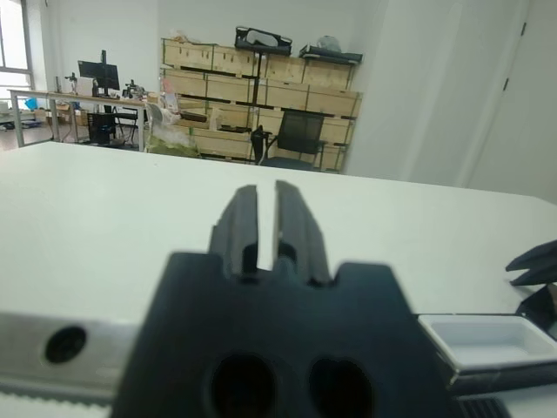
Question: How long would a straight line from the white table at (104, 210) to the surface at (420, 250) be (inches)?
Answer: approx 16.4 inches

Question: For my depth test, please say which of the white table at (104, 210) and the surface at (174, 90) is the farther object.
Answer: I'd go with the surface at (174, 90).

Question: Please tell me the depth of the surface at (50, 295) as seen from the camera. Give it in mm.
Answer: Its depth is about 189 millimetres.

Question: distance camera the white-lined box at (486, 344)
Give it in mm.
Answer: Its depth is about 187 millimetres.

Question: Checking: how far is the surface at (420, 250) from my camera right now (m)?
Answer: 0.338 metres from the camera.

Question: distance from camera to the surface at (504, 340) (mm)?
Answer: The depth is 189 millimetres.

